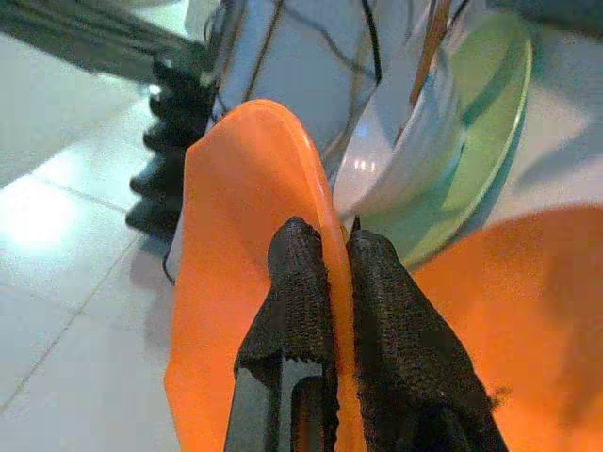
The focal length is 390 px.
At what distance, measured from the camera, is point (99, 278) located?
70.2cm

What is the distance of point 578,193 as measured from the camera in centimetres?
18.5

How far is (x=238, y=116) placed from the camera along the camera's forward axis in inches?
5.26

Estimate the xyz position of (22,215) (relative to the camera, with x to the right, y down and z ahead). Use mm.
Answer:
(-555, -40, 734)

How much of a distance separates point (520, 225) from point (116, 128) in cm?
103.7

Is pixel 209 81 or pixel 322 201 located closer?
pixel 322 201

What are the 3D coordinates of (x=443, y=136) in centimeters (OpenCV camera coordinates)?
(9.6, -6.8, 26.0)

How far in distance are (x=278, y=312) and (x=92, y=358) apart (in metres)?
0.659

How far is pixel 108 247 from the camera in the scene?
75.5 centimetres

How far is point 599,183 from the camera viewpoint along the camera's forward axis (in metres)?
0.177

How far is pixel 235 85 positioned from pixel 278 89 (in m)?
0.059

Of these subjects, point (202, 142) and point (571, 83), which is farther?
point (571, 83)

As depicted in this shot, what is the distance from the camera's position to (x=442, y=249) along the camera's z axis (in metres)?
0.261

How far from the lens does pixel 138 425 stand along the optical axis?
1.865 ft

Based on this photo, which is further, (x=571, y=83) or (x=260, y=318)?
(x=571, y=83)

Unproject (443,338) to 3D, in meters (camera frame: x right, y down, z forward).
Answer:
(0.023, 0.018, 0.064)

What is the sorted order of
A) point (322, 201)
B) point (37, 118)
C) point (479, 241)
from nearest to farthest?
point (322, 201)
point (479, 241)
point (37, 118)

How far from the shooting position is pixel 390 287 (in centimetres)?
7.0

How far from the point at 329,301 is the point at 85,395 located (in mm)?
638

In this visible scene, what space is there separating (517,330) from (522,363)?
0.016 metres

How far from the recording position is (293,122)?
10.7 centimetres

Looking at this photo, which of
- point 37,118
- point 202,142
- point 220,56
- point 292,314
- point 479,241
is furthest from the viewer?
point 37,118
